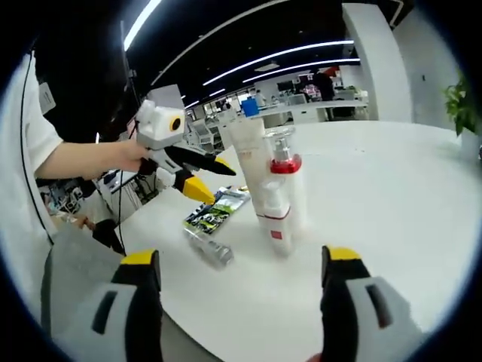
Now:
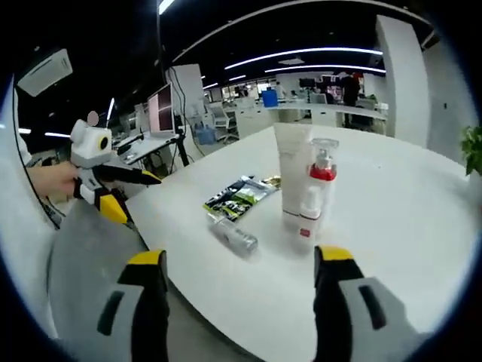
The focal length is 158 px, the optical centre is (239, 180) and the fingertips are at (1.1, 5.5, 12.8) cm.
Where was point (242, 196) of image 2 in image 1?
[220, 207]
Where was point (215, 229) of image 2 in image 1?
[191, 244]
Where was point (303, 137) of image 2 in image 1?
[256, 132]
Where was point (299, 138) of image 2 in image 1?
[253, 133]
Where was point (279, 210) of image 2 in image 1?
[255, 216]
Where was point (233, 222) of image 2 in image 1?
[210, 234]
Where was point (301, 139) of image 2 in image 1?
[255, 135]
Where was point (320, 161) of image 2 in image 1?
[278, 153]
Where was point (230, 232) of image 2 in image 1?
[204, 245]
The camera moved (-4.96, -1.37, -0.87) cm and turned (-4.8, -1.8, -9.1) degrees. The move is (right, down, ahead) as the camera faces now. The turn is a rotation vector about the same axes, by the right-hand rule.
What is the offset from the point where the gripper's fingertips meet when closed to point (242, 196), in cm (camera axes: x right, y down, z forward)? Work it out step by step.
Match in image 1: (220, 207)
Lens distortion: small
Without the rotation = (220, 207) rotated by (4.8, 1.8, 9.1) degrees = (222, 191)
Shift in x = 222 - 242 = -20 px
Pixels from centre = 222 - 239 = -17 px
Depth = (focal length * move right - pixels from centre * move ahead) / shift = (158 * (-4.96) - (-17) * (-0.87)) / (-20) = (-783.68 - 14.79) / (-20) = -798.47 / (-20) = 39.9 cm
Right of the camera = (x - centre x) * depth / focal length = (242 - 239) * 39.9 / 158 = 0.8 cm
Down from the camera = (y - centre y) * depth / focal length = (196 - 180) * 39.9 / 158 = 4.0 cm
Offset = (right, down, depth) - fingertips = (0.8, 4.0, 39.9) - (1.1, 5.5, 12.8) = (-0.3, -1.5, 27.1) cm
Would closing now pinch that exact spot? no
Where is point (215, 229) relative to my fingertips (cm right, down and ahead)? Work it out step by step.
Match in image 1: (191, 244)
Lens distortion: too large to triangulate
Estimated depth ≈ 30.9 cm
Right of the camera ≈ -5.0 cm
Down from the camera ≈ 10.1 cm
Offset = (right, down, depth) - fingertips = (-5.0, 10.1, 30.9) - (1.1, 5.5, 12.8) = (-6.1, 4.6, 18.1) cm
Would closing now pinch that exact spot? no
